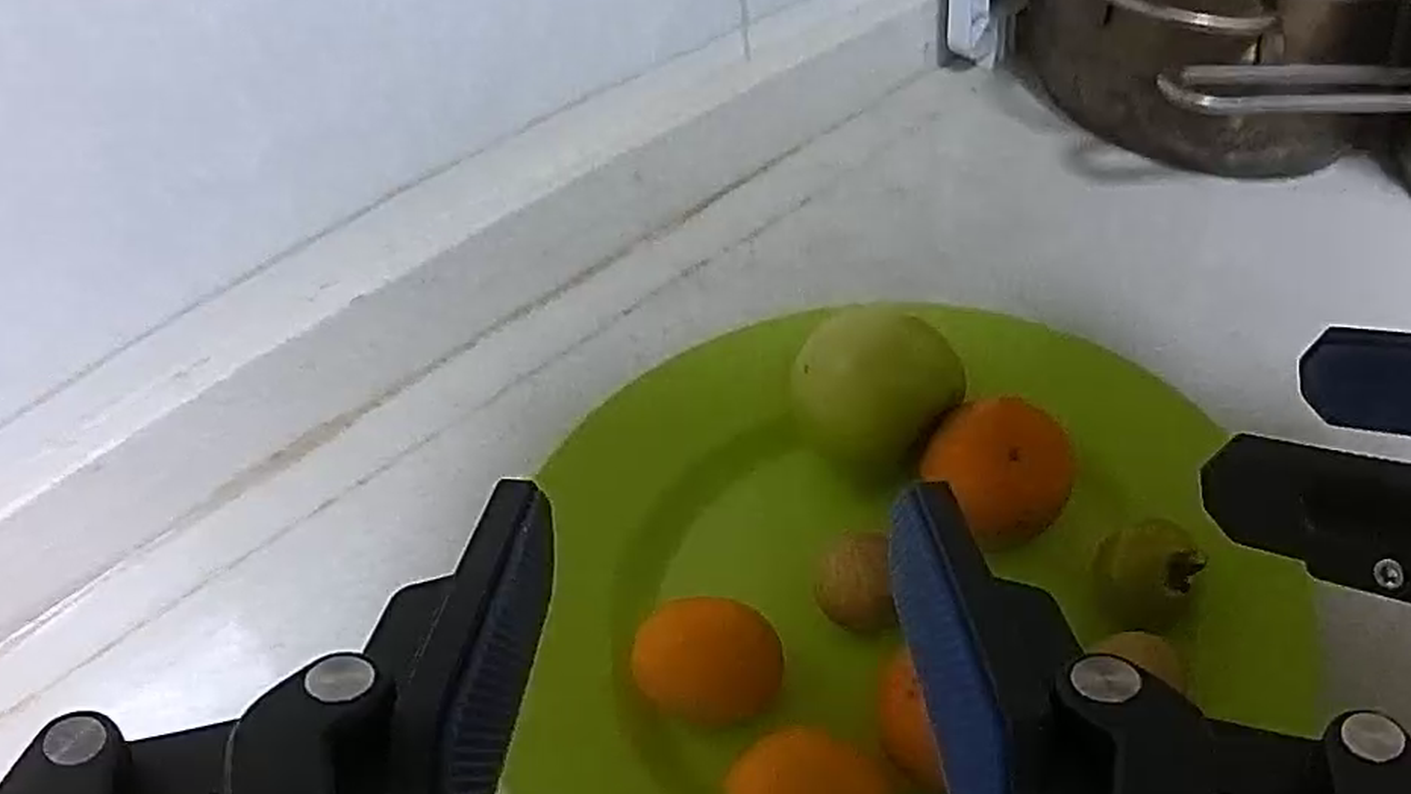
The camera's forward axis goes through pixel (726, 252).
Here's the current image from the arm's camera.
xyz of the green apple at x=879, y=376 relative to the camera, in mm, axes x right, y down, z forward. (43, 30, 249)
